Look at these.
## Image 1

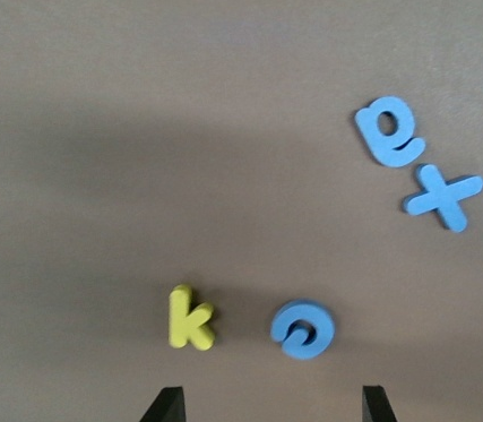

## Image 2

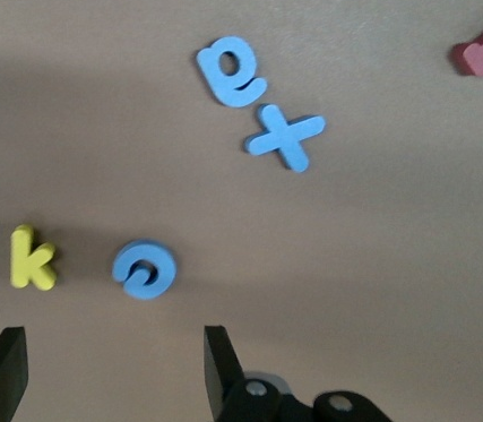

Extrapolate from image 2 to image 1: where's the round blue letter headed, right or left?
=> Right
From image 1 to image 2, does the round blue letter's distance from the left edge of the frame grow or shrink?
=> Shrink
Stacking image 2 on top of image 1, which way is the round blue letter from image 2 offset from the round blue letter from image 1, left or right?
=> Left
